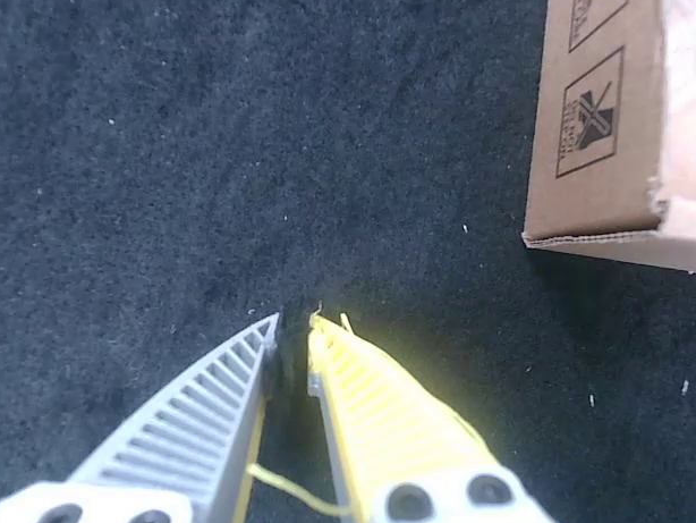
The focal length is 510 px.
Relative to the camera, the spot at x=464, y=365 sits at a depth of 141 millimeters.
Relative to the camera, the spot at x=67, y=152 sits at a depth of 131 millimeters.
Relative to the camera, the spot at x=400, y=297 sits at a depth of 140 millimeters.
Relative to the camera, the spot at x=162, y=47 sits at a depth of 136 millimeters.
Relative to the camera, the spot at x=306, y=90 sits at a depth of 140 millimeters.
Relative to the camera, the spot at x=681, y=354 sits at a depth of 148 millimeters.
